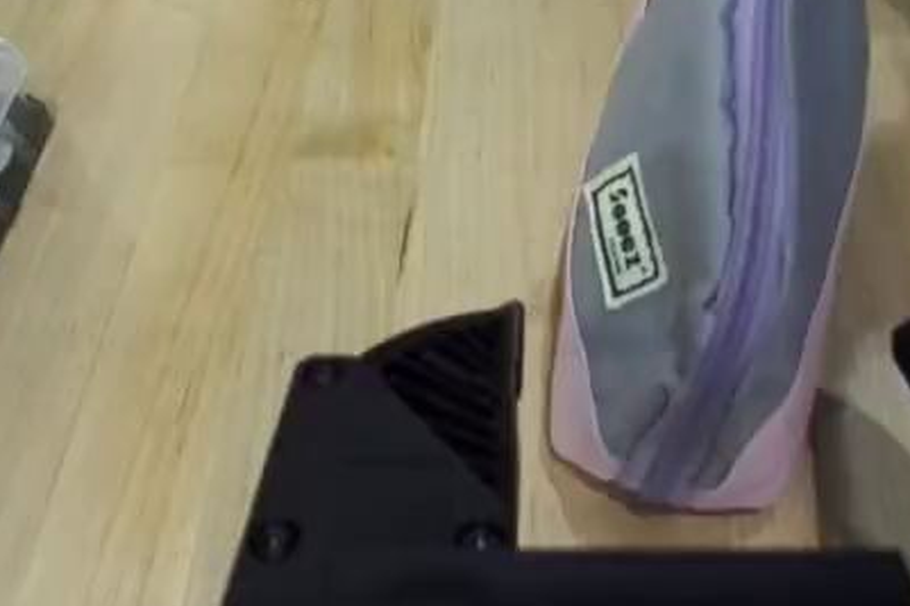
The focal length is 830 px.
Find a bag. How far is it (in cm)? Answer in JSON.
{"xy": [709, 209], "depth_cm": 18.7}
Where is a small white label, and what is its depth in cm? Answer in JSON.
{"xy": [622, 232], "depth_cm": 21.1}
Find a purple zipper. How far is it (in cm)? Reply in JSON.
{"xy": [754, 264], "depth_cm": 18.5}
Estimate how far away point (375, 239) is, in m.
0.287
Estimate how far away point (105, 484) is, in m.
0.244
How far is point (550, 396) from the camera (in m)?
0.257
